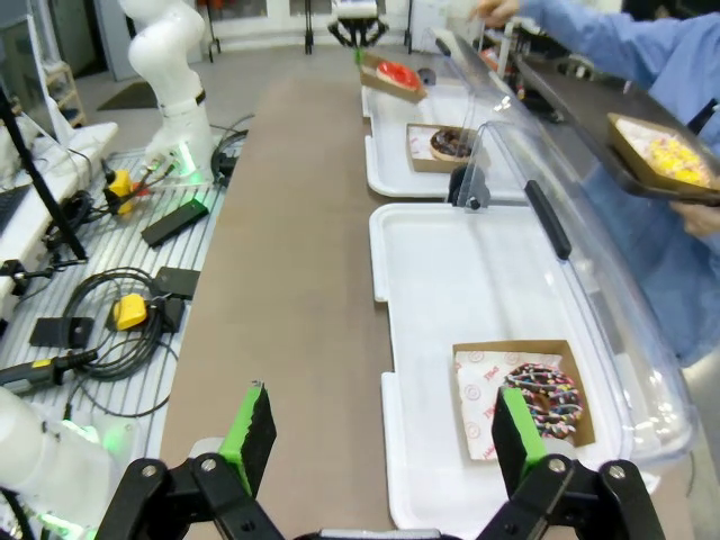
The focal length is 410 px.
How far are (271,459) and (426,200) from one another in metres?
0.45

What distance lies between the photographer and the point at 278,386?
43.1cm

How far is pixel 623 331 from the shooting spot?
0.27 metres

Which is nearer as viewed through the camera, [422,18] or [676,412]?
[676,412]

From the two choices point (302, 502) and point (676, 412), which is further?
point (302, 502)

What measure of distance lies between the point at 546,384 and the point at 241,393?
0.33m

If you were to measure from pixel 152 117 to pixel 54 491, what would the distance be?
3105 mm

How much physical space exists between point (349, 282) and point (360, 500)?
0.27m

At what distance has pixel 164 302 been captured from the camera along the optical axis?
0.66 meters

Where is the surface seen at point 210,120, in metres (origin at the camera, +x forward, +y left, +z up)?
(2.624, 1.066, 1.131)

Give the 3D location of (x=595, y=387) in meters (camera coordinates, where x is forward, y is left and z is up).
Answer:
(0.405, -0.272, -0.125)

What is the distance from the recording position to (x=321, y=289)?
52.3 cm

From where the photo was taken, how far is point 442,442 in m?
0.38

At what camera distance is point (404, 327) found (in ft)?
1.56

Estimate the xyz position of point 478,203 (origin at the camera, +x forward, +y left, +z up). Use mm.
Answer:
(568, -172, 111)

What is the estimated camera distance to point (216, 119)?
2626 millimetres

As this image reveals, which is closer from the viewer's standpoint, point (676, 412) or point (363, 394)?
point (676, 412)

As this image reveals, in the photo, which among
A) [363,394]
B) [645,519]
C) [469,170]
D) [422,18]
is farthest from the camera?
[422,18]

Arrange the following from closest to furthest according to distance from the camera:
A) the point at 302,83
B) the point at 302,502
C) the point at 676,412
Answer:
the point at 676,412, the point at 302,502, the point at 302,83

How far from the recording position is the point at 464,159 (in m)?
0.69

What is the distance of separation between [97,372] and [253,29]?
421.1 centimetres

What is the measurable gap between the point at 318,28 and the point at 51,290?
156.56 inches

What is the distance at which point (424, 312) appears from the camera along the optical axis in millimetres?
489
